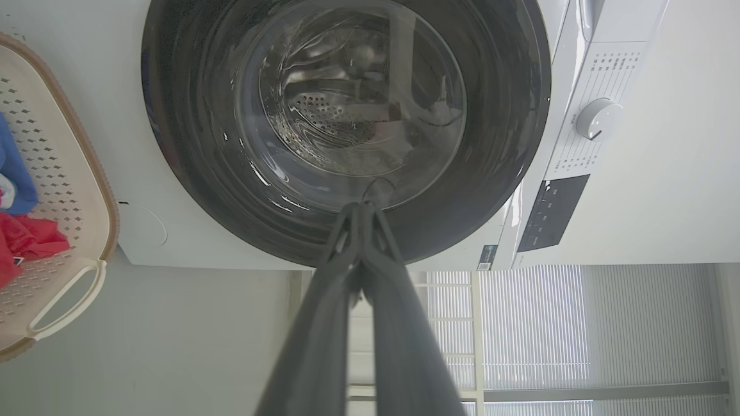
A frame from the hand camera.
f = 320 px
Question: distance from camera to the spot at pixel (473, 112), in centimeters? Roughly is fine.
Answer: 39 cm

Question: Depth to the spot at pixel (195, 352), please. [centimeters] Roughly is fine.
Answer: 89 cm

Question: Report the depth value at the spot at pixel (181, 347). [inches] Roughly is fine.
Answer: 33 in

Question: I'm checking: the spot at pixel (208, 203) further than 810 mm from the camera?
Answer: no

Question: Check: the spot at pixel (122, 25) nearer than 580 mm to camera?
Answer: yes

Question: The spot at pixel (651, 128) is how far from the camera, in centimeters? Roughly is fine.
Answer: 44 cm

